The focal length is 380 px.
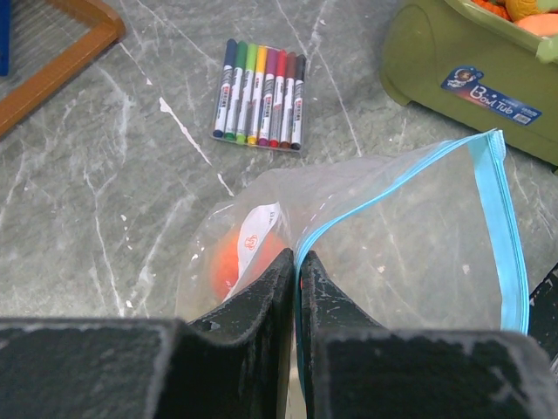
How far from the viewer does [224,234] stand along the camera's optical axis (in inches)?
14.81

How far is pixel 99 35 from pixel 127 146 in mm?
131

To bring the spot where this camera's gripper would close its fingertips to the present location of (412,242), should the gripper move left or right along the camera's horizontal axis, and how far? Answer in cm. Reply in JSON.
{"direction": "right", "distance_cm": 14.5}

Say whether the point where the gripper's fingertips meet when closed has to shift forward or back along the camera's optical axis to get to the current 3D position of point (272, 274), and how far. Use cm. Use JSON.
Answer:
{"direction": "back", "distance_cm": 3.3}

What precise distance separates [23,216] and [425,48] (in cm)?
43.4

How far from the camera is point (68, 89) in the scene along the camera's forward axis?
1.366 feet

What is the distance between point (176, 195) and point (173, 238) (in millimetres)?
46

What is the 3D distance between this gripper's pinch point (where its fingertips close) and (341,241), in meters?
0.259

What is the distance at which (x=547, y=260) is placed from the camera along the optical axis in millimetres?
438

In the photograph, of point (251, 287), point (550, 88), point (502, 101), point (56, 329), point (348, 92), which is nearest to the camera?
point (56, 329)

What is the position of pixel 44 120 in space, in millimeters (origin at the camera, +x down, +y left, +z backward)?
(-89, 233, -398)

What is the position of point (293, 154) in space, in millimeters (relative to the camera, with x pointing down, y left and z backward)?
(-64, -18, -434)

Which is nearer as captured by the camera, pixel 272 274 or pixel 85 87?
pixel 272 274

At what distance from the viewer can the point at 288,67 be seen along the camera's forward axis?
466 millimetres

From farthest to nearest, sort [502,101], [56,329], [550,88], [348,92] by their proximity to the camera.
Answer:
[348,92] > [502,101] > [550,88] > [56,329]

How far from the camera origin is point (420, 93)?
45.6 centimetres

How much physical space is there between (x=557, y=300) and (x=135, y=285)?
46.7cm

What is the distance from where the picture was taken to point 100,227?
0.364 m

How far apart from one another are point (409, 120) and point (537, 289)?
0.261m

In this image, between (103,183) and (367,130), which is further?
(367,130)

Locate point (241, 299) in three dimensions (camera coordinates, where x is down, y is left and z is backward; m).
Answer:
(0.023, 0.009, -0.096)

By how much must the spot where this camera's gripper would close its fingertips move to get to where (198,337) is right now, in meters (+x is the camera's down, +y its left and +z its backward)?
(-0.006, 0.016, 0.111)

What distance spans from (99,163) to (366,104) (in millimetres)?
320

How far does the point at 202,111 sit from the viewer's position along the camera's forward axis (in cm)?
43.5

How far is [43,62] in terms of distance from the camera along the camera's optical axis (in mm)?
413

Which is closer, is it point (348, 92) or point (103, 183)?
point (103, 183)

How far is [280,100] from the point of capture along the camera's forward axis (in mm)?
444
